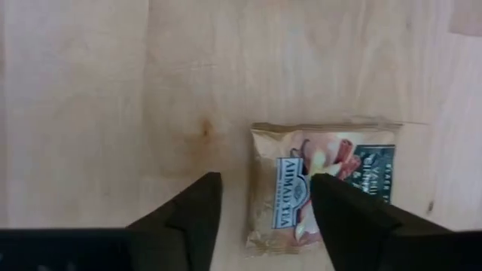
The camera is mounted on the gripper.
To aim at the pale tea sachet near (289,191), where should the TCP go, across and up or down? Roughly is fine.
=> right: 1 centimetre / down: 0 centimetres
